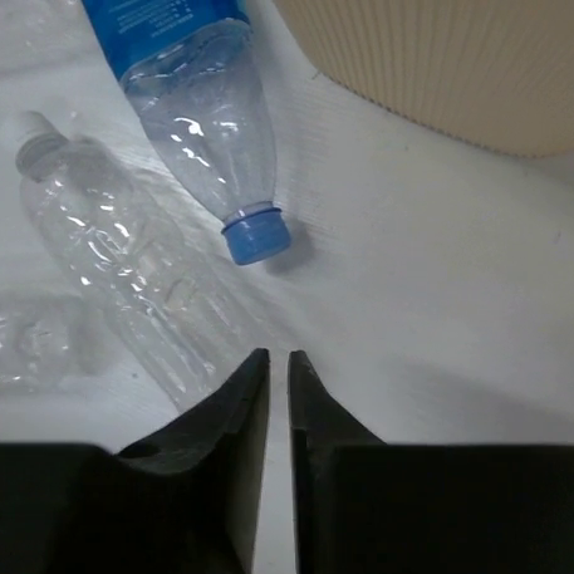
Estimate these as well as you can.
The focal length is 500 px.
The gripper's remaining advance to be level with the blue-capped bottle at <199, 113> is 15.3cm.
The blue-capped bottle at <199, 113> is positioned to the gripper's left.
